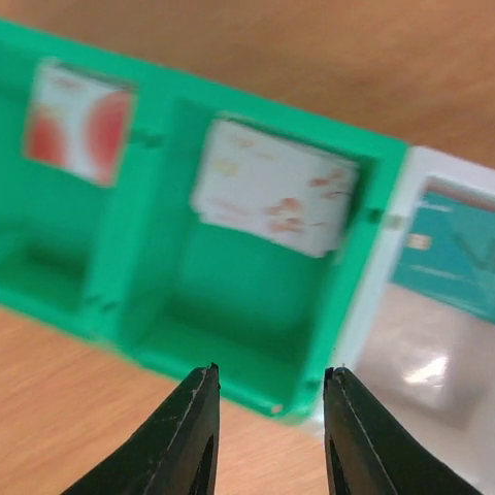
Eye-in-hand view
Measured left/right from the fingertips, the green compartmented plastic tray near (119, 265) sits 7.8 centimeters to the left.
The distance between the lens and the green compartmented plastic tray near (119, 265) is 20.7 centimeters.
In the left-right direction, the card near (79, 112) is displaced from the claw by 12.2 centimeters to the left.
